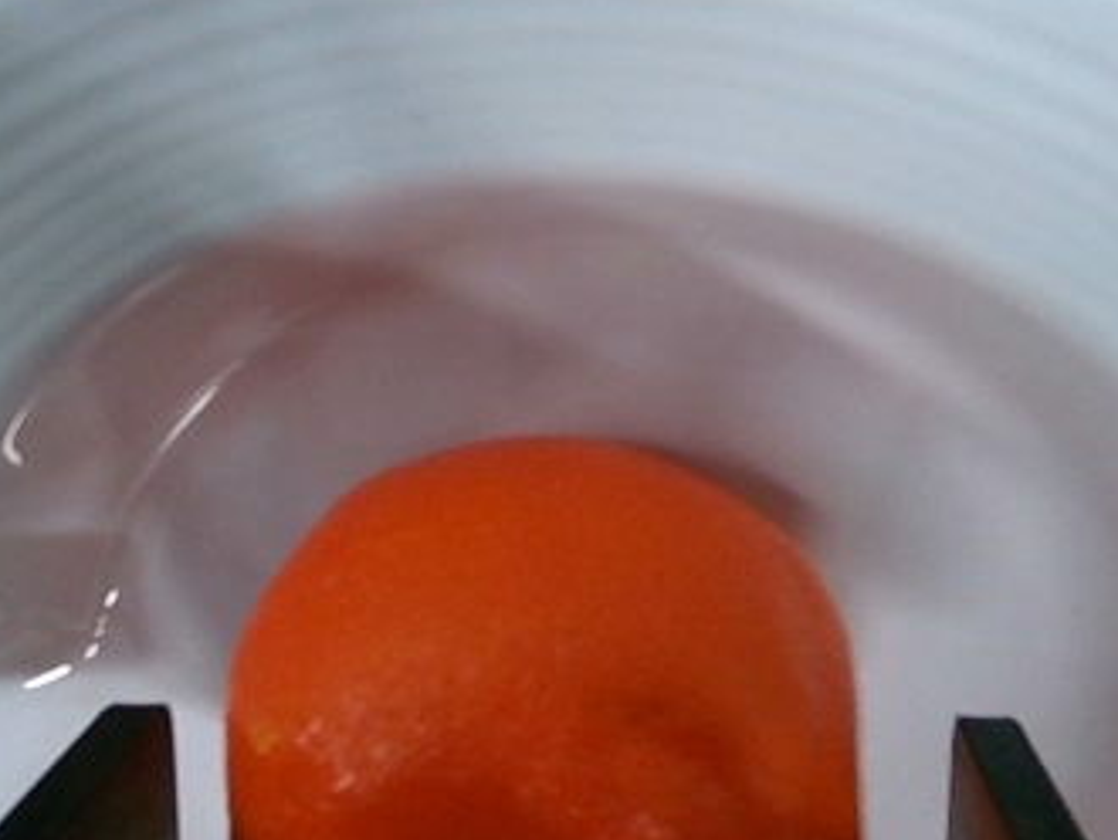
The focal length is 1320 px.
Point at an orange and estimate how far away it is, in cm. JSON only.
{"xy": [540, 736], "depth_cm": 11.9}
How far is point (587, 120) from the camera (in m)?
0.125
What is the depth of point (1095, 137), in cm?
11.6
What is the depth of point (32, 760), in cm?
16.5
